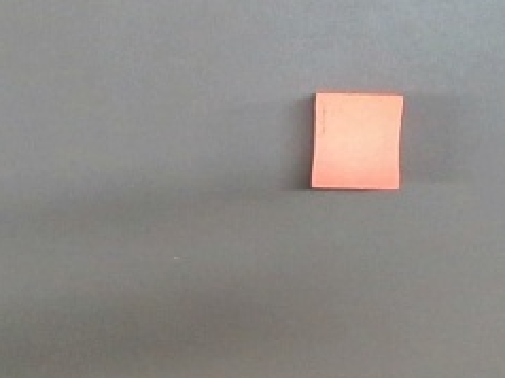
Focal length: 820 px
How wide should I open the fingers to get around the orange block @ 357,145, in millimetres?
About 55 mm
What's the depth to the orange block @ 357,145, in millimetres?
About 552 mm
